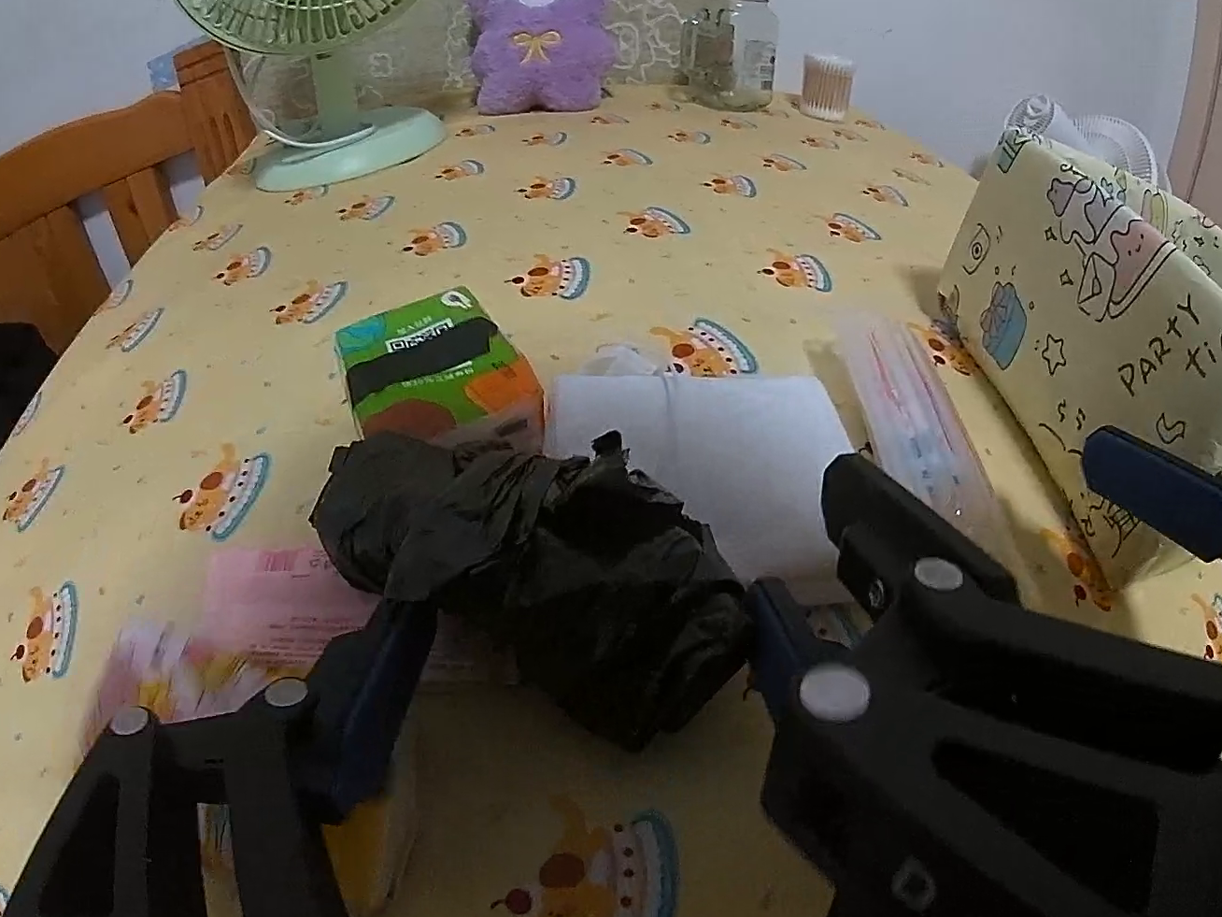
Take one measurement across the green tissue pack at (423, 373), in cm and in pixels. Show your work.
Actual size ≈ 5.0 cm
Opposite edges: (347, 395), (518, 348)
Apparent size = √((518 − 347)² + (395 − 348)²) = 177 px
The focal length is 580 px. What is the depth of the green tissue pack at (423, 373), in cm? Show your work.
Depth = focal length × actual size / apparent size = 580 × 5.0 / 177 = 16.4 cm
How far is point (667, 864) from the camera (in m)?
0.093
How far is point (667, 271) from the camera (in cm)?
25.6
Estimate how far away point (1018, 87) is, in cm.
57.5
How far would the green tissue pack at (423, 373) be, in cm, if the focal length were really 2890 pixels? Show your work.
Depth = focal length × actual size / apparent size = 2890 × 5.0 / 177 = 81.6 cm
